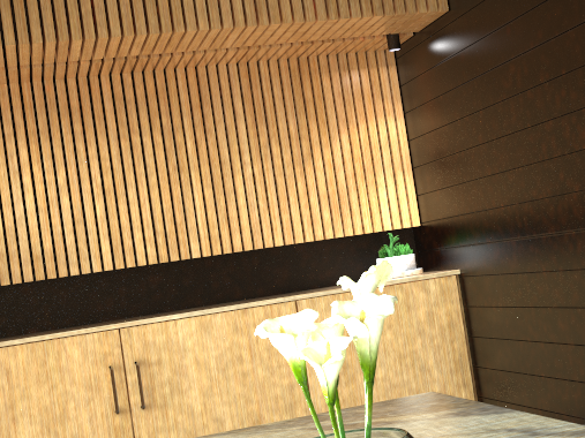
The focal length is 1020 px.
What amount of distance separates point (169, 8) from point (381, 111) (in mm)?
2106

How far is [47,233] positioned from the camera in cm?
736

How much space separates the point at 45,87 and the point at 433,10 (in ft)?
9.26

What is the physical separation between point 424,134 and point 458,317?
1.42 metres

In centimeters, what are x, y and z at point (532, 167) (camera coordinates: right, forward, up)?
(146, 617, 31)

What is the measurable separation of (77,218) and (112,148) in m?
0.57

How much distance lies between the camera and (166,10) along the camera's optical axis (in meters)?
6.53

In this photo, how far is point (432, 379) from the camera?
733 centimetres

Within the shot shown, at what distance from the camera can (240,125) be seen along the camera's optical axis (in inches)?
305

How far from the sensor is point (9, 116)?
7.36 meters

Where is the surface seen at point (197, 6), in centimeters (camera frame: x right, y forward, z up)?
(-61, 659, 137)

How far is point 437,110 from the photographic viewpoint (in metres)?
7.44

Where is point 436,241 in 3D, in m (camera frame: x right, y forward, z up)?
(1.10, 7.79, -0.17)

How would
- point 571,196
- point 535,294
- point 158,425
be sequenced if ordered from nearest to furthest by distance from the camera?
point 571,196
point 535,294
point 158,425

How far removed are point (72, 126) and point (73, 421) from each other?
7.30ft

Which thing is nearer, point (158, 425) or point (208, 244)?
point (158, 425)

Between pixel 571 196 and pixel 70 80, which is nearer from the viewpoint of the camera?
pixel 571 196

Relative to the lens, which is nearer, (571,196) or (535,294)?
(571,196)

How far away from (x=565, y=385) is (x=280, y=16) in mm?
2980

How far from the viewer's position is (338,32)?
23.7 feet

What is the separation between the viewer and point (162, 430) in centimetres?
685

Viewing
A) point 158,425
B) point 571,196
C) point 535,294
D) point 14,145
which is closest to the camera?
point 571,196

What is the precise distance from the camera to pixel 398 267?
25.2ft
